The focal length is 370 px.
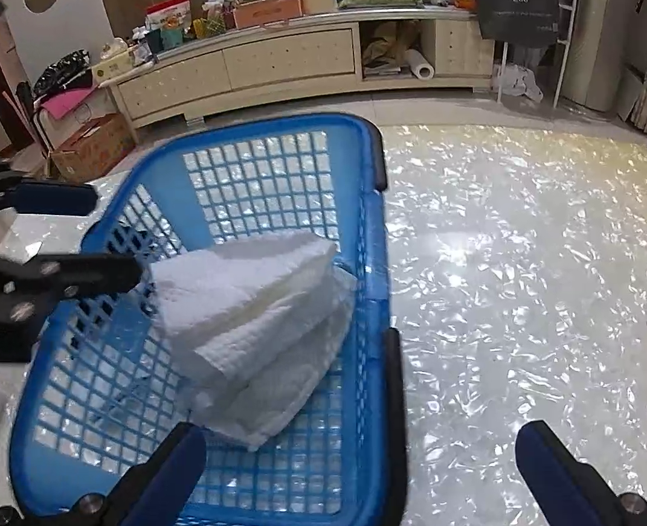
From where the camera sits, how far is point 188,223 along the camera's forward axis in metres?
0.279

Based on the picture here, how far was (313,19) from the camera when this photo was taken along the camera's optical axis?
4.142 feet

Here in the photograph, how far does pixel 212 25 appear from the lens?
1253mm

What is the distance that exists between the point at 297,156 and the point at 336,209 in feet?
0.191

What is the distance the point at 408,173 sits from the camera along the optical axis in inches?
16.81

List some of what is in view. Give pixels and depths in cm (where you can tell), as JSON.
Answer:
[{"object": "cluttered cream sideboard", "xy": [293, 57], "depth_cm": 140.1}, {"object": "white waffle-textured cloth", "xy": [263, 328], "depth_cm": 21.1}, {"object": "blue plastic lattice basket", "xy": [360, 244]}]

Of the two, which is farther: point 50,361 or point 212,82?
point 212,82

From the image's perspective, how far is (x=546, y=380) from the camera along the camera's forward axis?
23.9 cm

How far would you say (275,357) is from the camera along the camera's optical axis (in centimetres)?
22.5

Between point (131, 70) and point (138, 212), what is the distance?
1553mm

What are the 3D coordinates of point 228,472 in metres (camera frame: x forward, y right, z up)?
(0.224, -0.071, -0.144)

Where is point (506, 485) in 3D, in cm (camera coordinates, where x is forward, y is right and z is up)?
(19.4, 12.2, -14.8)

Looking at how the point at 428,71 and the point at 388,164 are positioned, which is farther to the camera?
the point at 428,71

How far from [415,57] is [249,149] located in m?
1.607

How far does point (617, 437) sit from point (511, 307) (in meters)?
0.147

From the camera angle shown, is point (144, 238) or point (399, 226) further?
point (399, 226)

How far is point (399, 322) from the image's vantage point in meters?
0.291

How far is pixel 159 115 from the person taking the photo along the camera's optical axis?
5.088 ft
